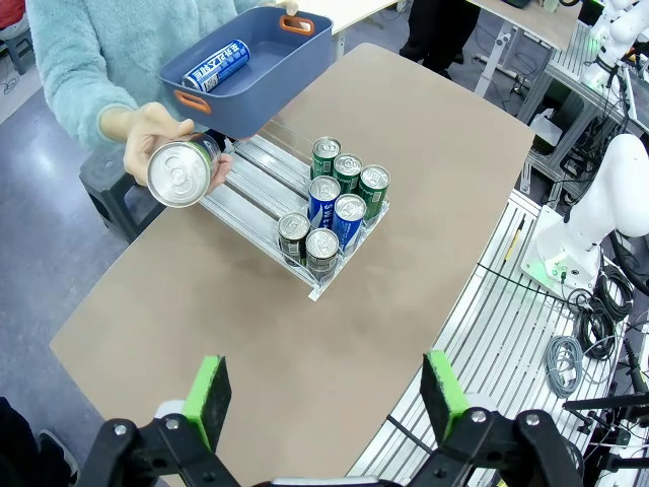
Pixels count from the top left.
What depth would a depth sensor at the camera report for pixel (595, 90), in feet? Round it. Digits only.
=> 4
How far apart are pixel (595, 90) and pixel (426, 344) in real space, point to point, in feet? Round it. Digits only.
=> 5
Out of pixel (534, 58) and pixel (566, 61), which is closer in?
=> pixel (566, 61)
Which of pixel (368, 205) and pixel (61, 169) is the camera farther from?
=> pixel (61, 169)
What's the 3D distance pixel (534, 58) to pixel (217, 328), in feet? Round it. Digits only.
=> 11
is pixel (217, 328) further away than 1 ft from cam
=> Yep
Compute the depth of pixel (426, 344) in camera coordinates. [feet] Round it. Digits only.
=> 2
